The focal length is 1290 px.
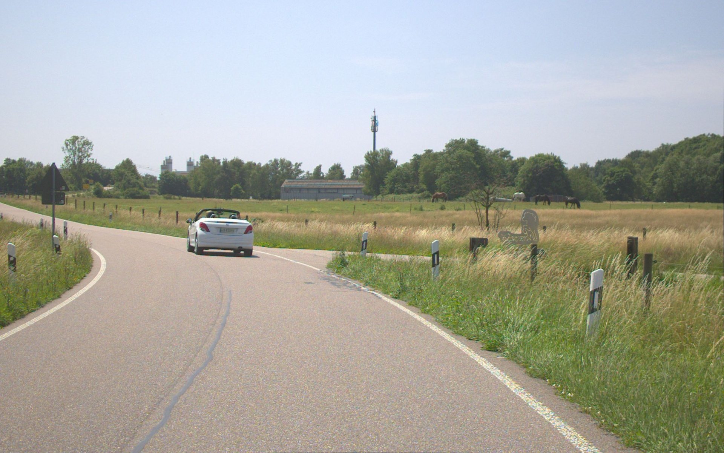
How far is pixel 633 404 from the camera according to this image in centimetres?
908

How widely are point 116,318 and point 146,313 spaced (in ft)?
2.12

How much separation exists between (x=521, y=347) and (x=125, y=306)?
1020 cm

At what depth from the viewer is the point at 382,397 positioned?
1120cm

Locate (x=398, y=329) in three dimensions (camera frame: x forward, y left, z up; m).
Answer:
(18.13, -0.54, -1.50)

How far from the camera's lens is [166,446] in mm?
8740

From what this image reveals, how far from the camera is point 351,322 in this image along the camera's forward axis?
18989 millimetres

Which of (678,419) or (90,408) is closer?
(678,419)

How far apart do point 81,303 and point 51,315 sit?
3.41m

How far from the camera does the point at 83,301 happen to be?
2431 cm

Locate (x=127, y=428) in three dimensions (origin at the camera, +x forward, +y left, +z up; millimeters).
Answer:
(9651, 1732, -1530)

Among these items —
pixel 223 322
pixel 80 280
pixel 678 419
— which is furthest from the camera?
pixel 80 280

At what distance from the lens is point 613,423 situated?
909 cm

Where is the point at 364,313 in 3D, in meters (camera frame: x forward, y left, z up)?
(20.67, -0.08, -1.46)

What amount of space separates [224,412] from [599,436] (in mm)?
3014

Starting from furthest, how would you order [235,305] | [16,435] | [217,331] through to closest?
[235,305] > [217,331] > [16,435]

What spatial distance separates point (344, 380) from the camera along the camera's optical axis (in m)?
12.3

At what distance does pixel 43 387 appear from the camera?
1215 cm

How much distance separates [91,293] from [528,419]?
1736cm

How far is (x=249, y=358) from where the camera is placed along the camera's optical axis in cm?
1406

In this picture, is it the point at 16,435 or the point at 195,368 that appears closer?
the point at 16,435

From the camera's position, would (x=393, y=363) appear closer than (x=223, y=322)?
Yes

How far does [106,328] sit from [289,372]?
5.97 m
